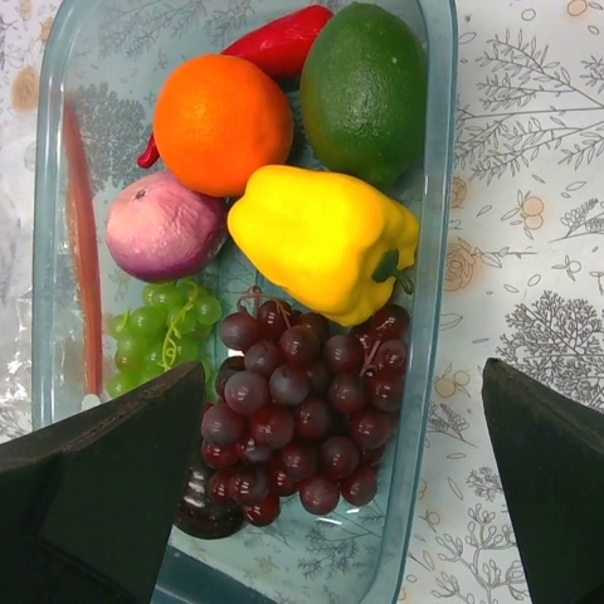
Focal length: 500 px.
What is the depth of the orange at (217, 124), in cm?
26.9
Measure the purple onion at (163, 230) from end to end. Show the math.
True span ~ 7.0 cm
Edges: (112, 204), (214, 256)
Span in pixels = sqrt((214 - 112)**2 + (256 - 204)**2) = 114 px
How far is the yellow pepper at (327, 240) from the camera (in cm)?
23.0
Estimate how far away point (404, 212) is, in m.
0.244
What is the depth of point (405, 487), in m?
0.206
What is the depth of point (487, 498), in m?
0.268
